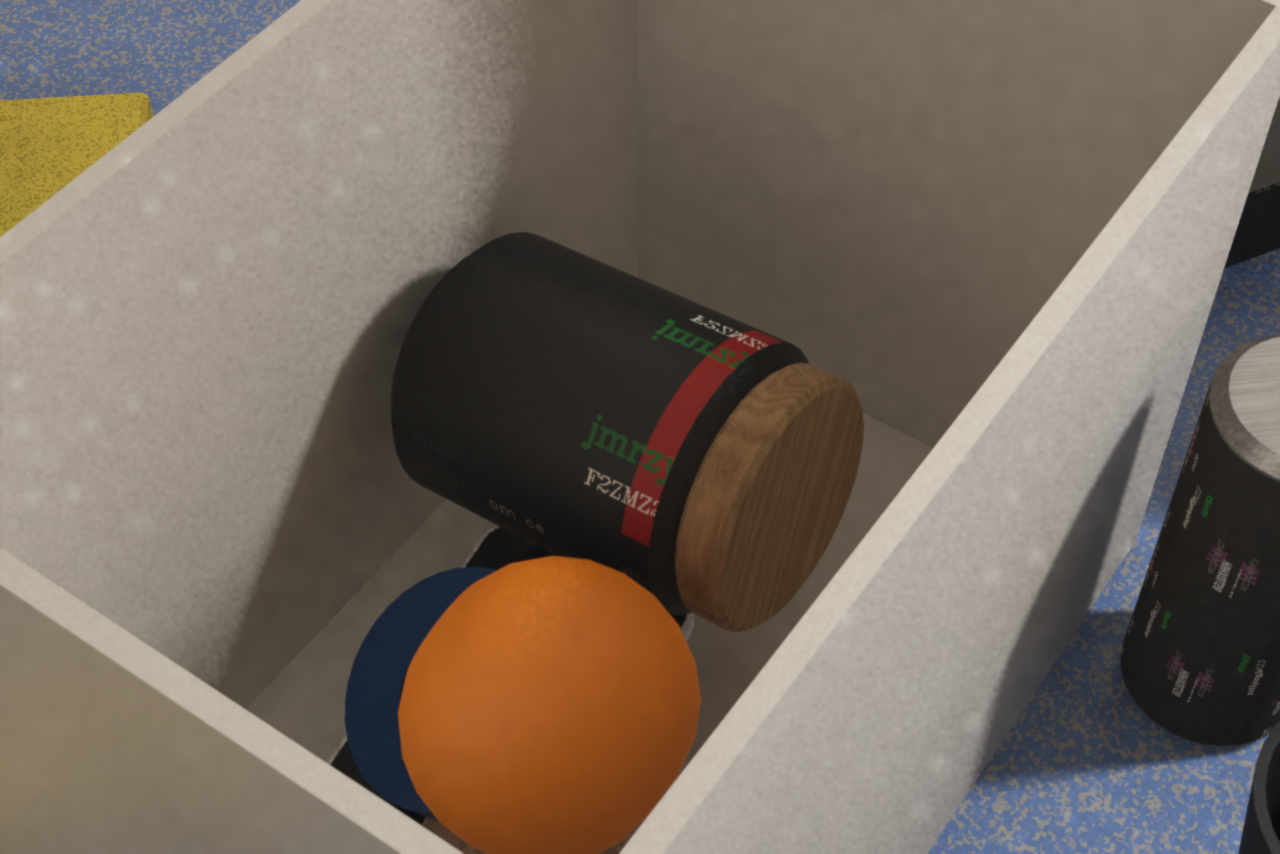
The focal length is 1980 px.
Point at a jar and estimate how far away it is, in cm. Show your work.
Position in the image: (626, 428)
Endpoints: (414, 317), (834, 531)
Apparent span = sqrt((834 - 414)^2 + (531 - 317)^2) = 471 px
Real span: about 13.2 cm
Distance from the camera = focal length * real span / apparent span = 1980 * 13.2 / 471 = 55.5 cm
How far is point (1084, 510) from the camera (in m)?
0.535
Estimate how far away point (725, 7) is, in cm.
58.7
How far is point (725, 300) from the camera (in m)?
0.682
